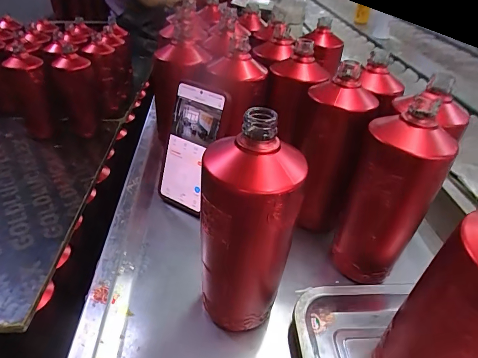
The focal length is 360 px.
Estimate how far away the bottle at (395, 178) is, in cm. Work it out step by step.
Opposite edges: (439, 98), (353, 281)
Real size across the view ≈ 21.6 cm
Size in pixels = √((439 − 353)² + (281 − 98)²) = 202 px
Distance = focal length × real size / size in pixels = 360 × 21.6 / 202 = 38.5 cm
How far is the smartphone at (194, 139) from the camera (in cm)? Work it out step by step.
Opposite edges: (205, 87), (180, 208)
Real size across the view ≈ 16.2 cm
Size in pixels = √((205 − 180)² + (208 − 87)²) = 124 px
Distance = focal length × real size / size in pixels = 360 × 16.2 / 124 = 47.0 cm
